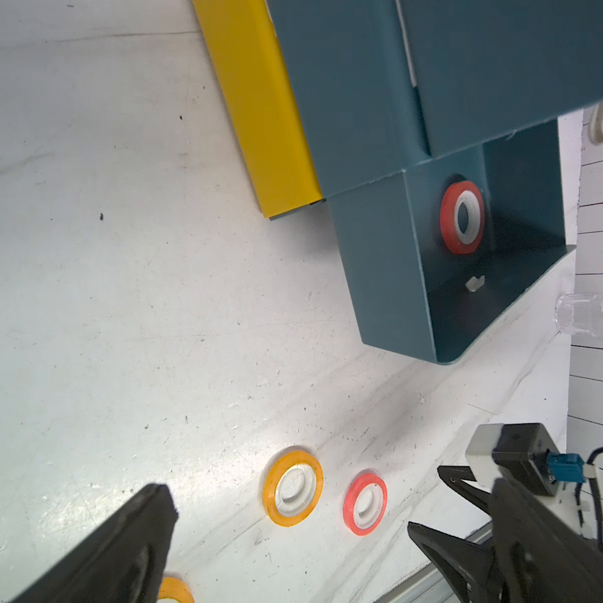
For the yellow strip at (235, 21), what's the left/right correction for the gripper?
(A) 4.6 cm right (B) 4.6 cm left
B
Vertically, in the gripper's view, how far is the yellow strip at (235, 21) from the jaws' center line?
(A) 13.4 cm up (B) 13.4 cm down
A
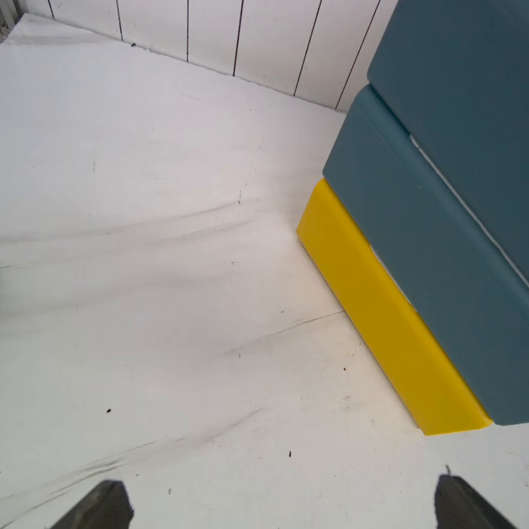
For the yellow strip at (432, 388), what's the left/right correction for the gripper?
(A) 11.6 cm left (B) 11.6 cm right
B
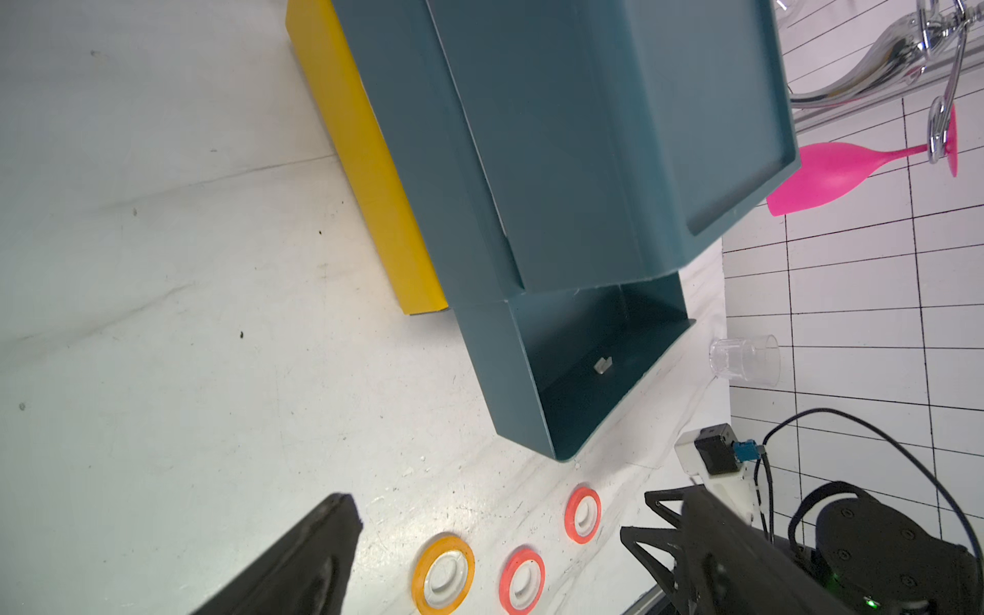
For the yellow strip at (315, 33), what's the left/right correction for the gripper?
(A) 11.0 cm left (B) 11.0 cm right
A
